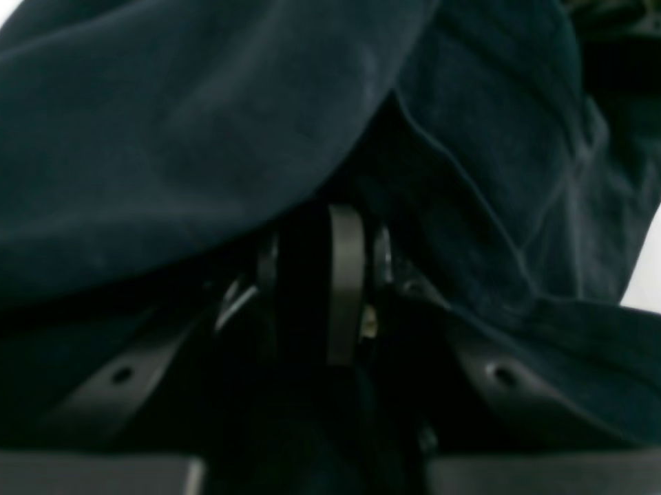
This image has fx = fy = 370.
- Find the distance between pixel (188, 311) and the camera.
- 3.0 inches.
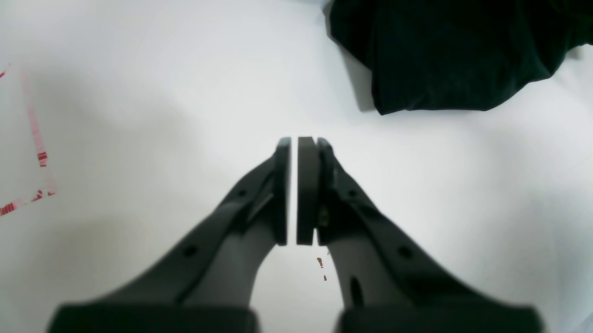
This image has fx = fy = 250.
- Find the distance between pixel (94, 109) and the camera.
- 10.0 inches.
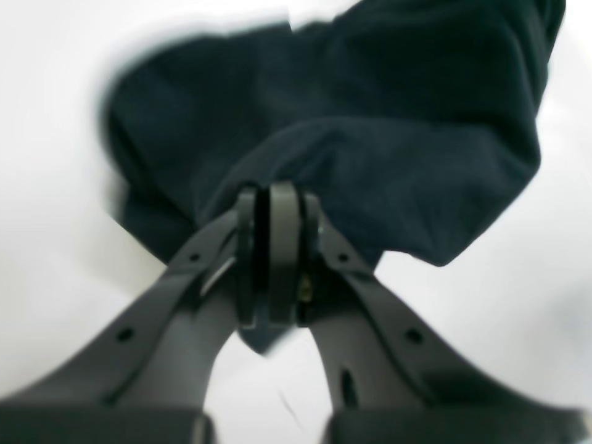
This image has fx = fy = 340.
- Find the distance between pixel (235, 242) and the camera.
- 3.7 inches.
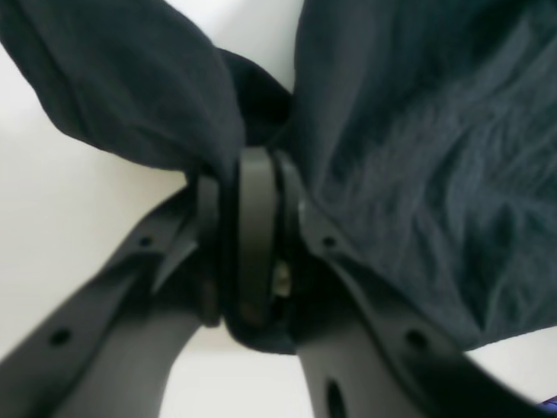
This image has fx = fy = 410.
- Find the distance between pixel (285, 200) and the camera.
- 3.9 inches.
